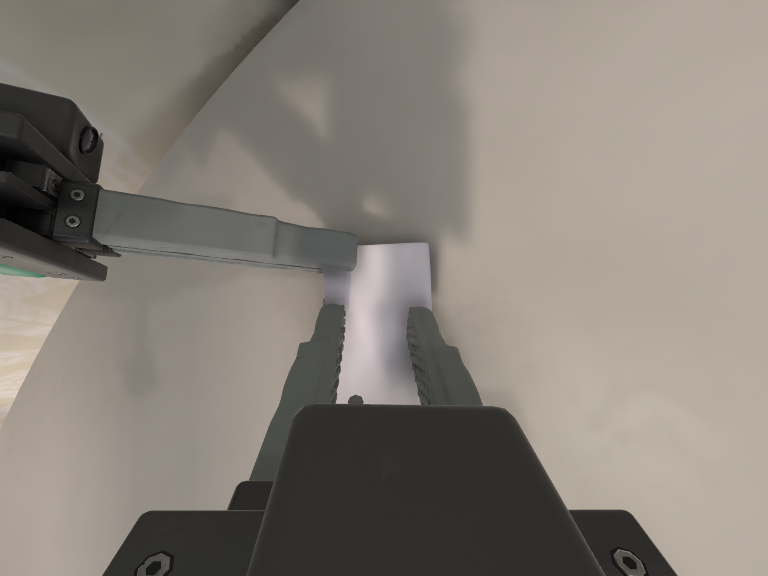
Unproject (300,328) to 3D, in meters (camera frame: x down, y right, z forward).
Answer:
(0.023, -0.048, 0.201)

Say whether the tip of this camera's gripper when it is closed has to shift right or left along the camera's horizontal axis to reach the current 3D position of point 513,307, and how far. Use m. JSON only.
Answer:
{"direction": "right", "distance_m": 0.064}

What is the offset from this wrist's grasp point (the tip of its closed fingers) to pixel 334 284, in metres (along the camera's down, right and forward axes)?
(-0.018, -0.020, 0.000)

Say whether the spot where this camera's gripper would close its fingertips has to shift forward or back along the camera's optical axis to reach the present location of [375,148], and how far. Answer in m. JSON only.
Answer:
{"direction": "forward", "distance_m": 0.040}

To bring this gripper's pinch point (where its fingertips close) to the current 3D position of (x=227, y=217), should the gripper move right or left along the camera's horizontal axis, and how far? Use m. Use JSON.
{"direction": "left", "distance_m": 0.059}

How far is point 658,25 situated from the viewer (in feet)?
0.536

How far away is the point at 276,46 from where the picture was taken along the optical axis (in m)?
0.257

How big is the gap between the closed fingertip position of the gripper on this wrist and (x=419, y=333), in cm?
3.3

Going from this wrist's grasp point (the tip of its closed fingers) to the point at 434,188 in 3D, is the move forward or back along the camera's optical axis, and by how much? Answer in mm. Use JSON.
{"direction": "forward", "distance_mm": 20}

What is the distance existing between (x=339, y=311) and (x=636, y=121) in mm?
160

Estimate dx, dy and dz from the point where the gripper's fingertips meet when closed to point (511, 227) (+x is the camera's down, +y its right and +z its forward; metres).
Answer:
(-0.045, 0.066, 0.002)

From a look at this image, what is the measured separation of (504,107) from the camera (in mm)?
183

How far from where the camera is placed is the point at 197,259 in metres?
0.153

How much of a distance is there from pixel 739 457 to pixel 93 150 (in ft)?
0.893

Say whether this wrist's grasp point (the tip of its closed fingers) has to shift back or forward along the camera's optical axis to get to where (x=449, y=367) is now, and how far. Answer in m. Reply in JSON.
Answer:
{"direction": "back", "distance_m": 0.052}

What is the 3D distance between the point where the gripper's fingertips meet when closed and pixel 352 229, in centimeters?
6.2

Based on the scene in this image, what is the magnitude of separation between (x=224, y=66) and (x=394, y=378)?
1.021ft

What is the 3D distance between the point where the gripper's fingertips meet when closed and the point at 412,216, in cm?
6.2

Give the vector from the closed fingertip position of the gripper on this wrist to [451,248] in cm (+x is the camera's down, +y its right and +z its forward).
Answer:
(-3.6, 3.8, 1.0)

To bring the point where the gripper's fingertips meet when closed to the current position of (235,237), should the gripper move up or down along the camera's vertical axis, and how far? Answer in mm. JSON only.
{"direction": "up", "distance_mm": 36}
